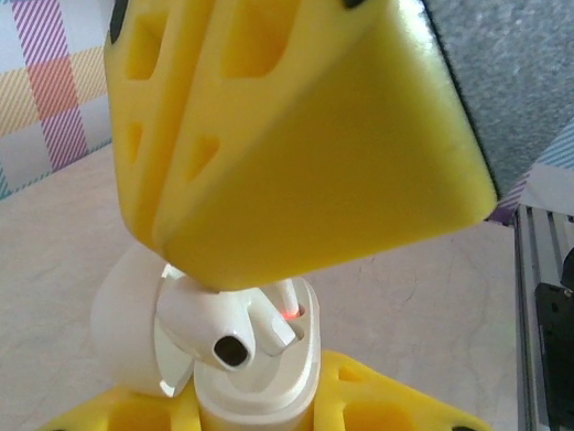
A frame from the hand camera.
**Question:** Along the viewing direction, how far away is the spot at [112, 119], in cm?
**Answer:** I'd say 6.3 centimetres.

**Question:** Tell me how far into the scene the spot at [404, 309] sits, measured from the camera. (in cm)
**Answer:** The spot at [404, 309] sits about 50.7 centimetres away.

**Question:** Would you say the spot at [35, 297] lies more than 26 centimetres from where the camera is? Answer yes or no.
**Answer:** yes

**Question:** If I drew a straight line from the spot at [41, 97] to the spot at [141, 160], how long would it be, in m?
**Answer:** Approximately 0.747 metres.

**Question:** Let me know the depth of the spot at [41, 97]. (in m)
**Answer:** The camera is 0.671 metres from the spot at [41, 97].

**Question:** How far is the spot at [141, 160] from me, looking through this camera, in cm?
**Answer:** About 5.5 centimetres.

